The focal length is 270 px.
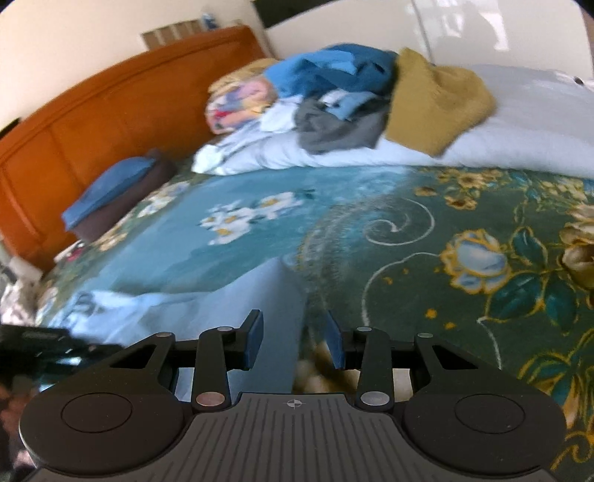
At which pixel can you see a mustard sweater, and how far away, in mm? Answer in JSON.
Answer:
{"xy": [434, 100], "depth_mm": 313}

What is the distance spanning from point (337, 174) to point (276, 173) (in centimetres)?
16.3

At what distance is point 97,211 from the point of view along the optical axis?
30.45 inches

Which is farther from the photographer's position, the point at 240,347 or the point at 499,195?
the point at 499,195

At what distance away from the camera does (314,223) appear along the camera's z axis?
0.357 meters

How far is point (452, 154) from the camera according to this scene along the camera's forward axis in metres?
0.318

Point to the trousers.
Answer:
(238, 308)

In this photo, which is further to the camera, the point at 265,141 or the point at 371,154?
the point at 265,141

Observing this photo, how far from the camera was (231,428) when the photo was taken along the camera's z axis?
1.87 inches

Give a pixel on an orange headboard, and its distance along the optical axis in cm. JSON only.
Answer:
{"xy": [93, 122], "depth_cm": 83.2}

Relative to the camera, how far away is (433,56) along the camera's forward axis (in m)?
1.120

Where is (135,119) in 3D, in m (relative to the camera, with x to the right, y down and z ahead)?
(-0.693, -0.586, 0.967)

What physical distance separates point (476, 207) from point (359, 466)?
30.6cm

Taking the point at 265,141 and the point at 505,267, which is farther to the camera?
the point at 265,141

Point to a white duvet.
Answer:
(520, 130)

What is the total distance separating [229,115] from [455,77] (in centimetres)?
102.9

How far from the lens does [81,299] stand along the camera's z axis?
1.244 ft

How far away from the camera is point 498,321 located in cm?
15.7

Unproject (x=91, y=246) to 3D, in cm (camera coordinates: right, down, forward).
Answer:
(-68.9, -2.5, 76.1)

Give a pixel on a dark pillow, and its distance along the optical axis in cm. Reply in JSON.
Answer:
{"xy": [111, 189], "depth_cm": 79.9}

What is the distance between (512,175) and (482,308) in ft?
0.734

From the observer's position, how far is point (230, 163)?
63.2 cm
